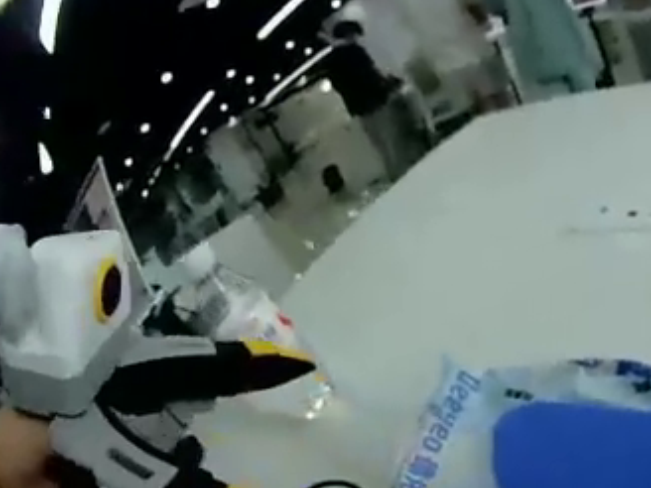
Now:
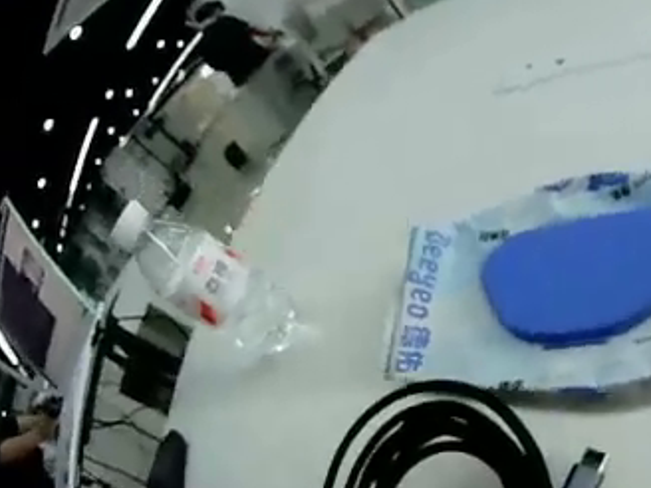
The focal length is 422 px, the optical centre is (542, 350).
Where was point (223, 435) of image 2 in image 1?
[235, 466]
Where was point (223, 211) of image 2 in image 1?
[309, 223]
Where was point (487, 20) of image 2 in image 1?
[583, 139]
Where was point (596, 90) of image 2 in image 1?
out of view
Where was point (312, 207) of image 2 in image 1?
[374, 287]
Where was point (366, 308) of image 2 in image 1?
[391, 416]
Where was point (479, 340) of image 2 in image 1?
out of view
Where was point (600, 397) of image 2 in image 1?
out of view
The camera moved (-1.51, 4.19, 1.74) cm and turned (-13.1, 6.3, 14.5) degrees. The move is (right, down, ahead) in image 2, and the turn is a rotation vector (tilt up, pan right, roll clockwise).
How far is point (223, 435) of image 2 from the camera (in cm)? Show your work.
Same point in image 1: (235, 466)
Lens distortion: too large to triangulate
Depth by eye ~ 29.3 cm
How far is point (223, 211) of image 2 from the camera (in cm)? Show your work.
Same point in image 1: (309, 223)
Lens distortion: too large to triangulate
Depth by eye ~ 297.5 cm
